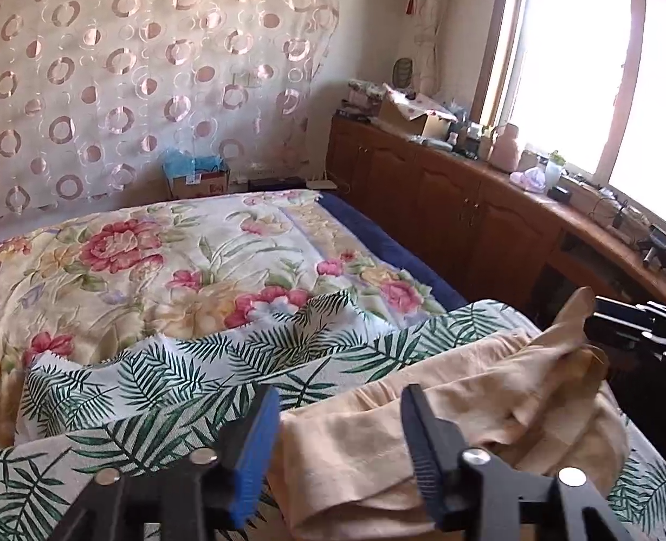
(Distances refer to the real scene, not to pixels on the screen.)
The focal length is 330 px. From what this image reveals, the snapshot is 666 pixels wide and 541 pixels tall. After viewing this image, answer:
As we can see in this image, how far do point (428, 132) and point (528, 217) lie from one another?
66.4cm

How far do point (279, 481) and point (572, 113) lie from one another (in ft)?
5.92

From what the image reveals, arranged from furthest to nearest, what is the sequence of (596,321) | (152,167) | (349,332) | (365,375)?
1. (152,167)
2. (349,332)
3. (365,375)
4. (596,321)

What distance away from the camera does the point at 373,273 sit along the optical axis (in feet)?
2.83

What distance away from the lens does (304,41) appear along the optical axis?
150.9 cm

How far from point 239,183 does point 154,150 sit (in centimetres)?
50.8

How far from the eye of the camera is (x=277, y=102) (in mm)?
1645

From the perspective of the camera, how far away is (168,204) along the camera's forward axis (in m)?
1.03

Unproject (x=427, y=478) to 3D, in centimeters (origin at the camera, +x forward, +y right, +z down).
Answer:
(7.1, 2.4, 5.2)

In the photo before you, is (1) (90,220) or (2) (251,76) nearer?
(1) (90,220)

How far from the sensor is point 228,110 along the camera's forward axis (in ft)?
5.10

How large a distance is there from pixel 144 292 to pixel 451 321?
62.5 cm

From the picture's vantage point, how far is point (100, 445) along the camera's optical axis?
14.9cm

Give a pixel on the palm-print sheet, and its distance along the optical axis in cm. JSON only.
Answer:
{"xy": [142, 381], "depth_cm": 42.6}

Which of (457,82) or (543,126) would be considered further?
(457,82)

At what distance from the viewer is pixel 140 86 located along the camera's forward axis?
1236mm

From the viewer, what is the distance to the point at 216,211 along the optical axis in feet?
3.43

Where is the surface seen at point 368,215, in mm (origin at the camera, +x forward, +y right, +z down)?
(1821, 191, -302)
